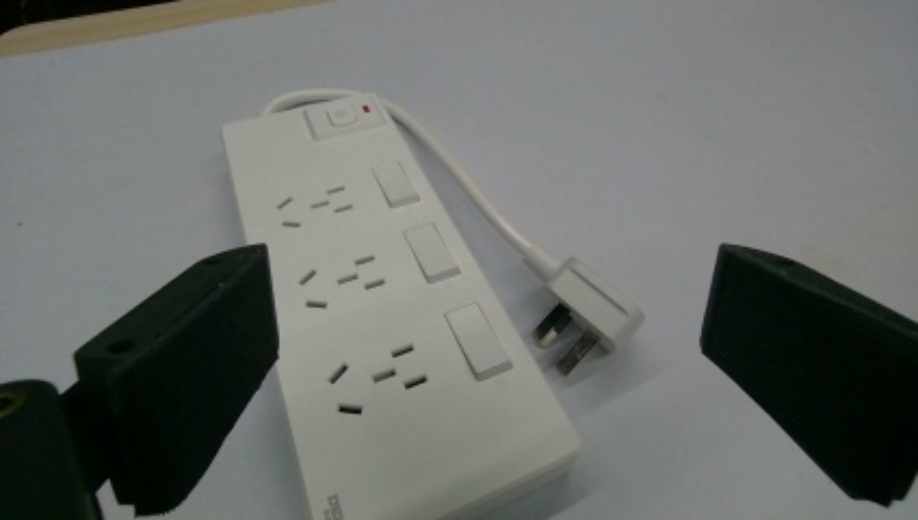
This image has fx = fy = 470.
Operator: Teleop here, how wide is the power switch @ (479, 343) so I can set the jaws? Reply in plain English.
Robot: About 1.2 centimeters across.
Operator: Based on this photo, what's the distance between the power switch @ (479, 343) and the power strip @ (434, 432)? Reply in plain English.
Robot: It's about 3.4 centimeters.
